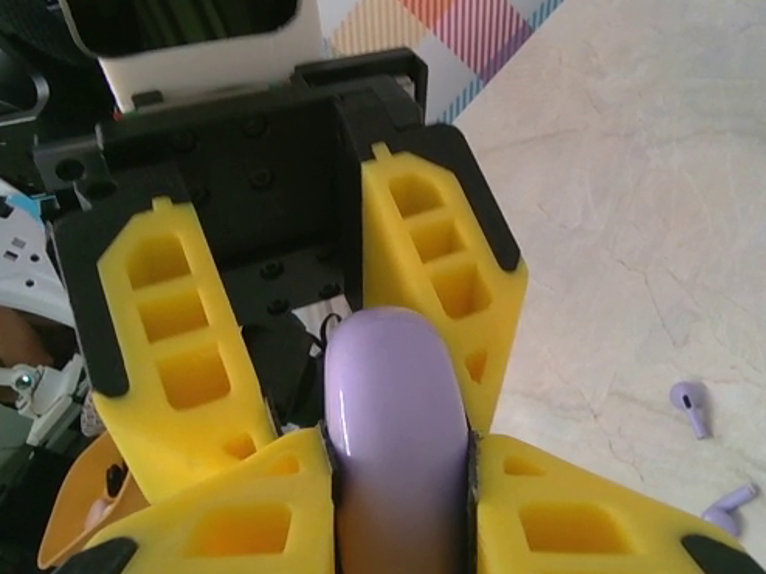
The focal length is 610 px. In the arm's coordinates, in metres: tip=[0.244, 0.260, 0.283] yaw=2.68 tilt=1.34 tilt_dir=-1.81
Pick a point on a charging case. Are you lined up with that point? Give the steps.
Charging case: pixel (397, 387)
Where the gripper would land if it went straight down: (405, 471)
Gap right in the image ≈ 0.012 m
Gap up in the image ≈ 0.004 m
Image right, in the arm's axes = (cos(yaw), sin(yaw)) = (cos(2.68), sin(2.68)) = (-0.895, 0.445)
Image up, in the arm's axes = (-sin(yaw), cos(yaw)) = (-0.445, -0.895)
Move = gap right × image right + gap up × image up = 0.012 × (-0.895, 0.445) + 0.004 × (-0.445, -0.895) = (-0.013, 0.002) m
New position = tip + move = (0.244, 0.260) + (-0.013, 0.002) = (0.231, 0.262) m
Length of the move = √((-0.013)² + 0.002²) = 0.013 m
Lined up (within 0.02 m)? 0.013 < 0.02, so yes
